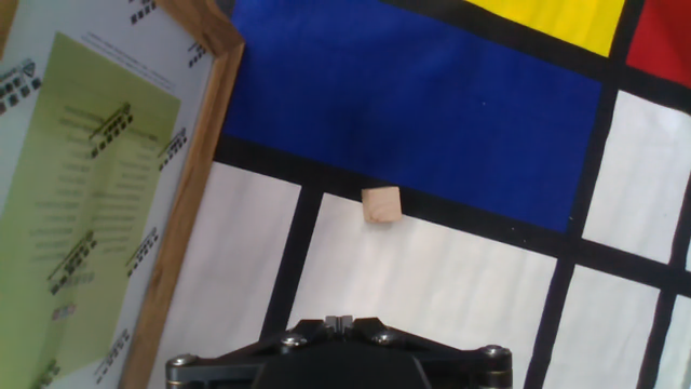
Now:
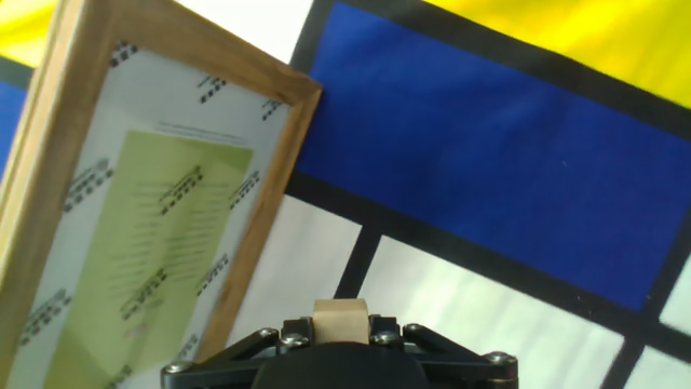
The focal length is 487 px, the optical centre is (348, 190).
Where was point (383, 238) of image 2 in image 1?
[325, 196]
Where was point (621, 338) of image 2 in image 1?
[554, 260]
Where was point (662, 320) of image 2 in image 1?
[585, 237]
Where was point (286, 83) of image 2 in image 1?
[213, 25]
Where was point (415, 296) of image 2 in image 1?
[363, 251]
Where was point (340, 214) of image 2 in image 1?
[276, 176]
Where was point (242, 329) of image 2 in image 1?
[177, 321]
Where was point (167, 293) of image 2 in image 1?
[97, 267]
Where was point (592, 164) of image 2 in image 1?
[507, 102]
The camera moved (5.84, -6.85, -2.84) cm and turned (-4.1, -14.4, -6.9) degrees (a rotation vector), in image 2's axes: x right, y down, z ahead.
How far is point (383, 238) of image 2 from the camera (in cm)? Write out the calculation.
Match in image 1: (325, 196)
Lens distortion: small
Without the rotation = (325, 196) rotated by (4.1, 14.4, 6.9) degrees = (450, 165)
Shift in y = 165 - 238 = -73 px
Pixels from centre = 165 - 190 = -25 px
Depth = (focal length · move down - pixels from centre · move ahead) / shift = (487 · (-6.85) - (-25) · (-2.84)) / (-73) = (-3335.95 - 71) / (-73) = -3406.95 / (-73) = 46.7 cm
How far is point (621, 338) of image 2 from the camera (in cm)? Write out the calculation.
Match in image 1: (554, 260)
Lens distortion: small
Without the rotation = (554, 260) rotated by (4.1, 14.4, 6.9) degrees = (706, 268)
Shift in x = 706 - 621 = 85 px
Pixels from centre = 706 - 348 = 358 px
Depth = (focal length · move right - pixels from centre · move ahead) / shift = (487 · 5.84 - 358 · (-2.84)) / 85 = (2844.08 - (-1016.72)) / 85 = 3860.8 / 85 = 45.4 cm
